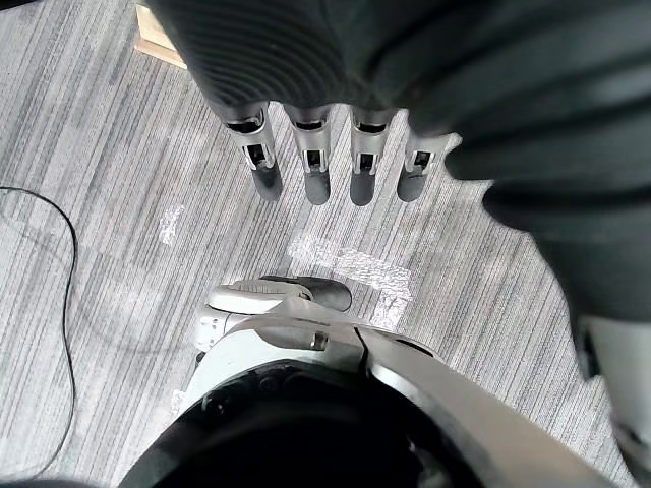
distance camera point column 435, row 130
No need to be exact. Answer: 6 cm
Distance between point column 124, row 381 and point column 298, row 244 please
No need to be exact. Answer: 42 cm
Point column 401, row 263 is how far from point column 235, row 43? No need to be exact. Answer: 56 cm
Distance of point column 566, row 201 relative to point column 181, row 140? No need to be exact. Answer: 64 cm
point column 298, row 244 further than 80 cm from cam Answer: no
